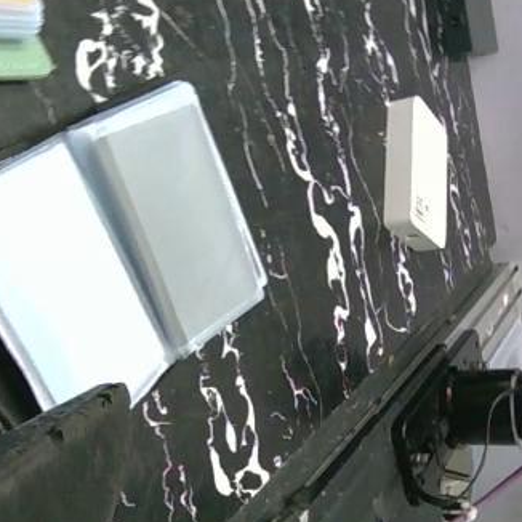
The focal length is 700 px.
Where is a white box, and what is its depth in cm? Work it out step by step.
Position in the image: (418, 144)
Edges: (416, 96), (416, 248)
Span in the image = 248 - 96 = 152 px
Physical span: about 11.4 cm
Distance = focal length * physical span / span in the image = 700 * 11.4 / 152 = 52.5 cm
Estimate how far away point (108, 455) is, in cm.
13.7
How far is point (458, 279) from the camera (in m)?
0.648
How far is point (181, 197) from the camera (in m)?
0.276
